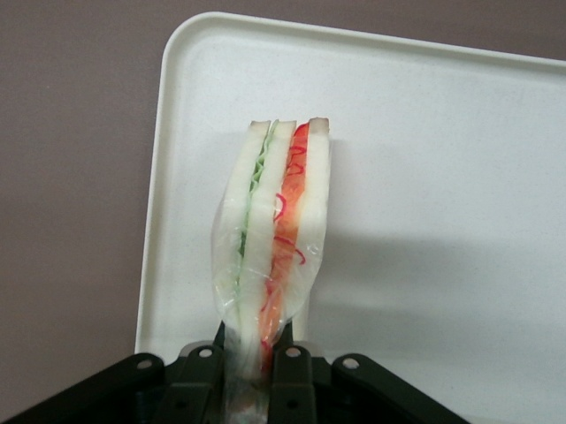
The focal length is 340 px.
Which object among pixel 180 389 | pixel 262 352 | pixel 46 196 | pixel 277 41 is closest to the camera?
pixel 180 389

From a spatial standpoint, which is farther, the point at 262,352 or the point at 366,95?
the point at 366,95

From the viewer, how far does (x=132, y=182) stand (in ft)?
0.787

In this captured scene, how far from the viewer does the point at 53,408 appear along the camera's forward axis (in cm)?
9.0

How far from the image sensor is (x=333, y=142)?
230mm

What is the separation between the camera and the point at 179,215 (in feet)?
0.784

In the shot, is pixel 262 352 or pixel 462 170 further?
pixel 462 170

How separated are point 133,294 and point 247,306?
156mm

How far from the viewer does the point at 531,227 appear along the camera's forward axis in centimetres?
23.2

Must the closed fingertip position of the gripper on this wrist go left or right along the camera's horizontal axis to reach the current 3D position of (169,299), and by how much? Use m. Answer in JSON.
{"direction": "left", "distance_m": 0.071}

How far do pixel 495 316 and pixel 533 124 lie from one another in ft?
0.438

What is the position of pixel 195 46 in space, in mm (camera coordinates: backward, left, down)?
(-224, 59, -112)

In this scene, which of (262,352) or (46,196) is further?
(46,196)

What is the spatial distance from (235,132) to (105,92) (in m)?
0.094

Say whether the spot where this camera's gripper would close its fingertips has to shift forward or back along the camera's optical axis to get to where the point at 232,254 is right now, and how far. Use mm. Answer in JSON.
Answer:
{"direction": "back", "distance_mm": 30}

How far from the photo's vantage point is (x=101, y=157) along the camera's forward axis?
0.239m

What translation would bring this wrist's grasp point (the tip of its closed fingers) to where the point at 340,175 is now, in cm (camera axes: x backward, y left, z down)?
(-6.8, -5.0, -8.0)

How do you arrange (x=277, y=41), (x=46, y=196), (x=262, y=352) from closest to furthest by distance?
(x=262, y=352) < (x=277, y=41) < (x=46, y=196)

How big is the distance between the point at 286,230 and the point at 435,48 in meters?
0.168

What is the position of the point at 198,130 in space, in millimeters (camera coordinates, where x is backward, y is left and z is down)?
(-232, 59, -58)

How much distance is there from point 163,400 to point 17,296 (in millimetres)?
236

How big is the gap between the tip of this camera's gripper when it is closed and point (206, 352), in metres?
0.048

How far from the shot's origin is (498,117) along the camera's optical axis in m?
0.225

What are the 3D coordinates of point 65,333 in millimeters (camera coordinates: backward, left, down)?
(-255, 165, 88)

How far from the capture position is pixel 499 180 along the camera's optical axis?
0.753 feet

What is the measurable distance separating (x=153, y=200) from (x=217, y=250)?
11.5 cm

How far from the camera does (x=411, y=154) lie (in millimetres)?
229
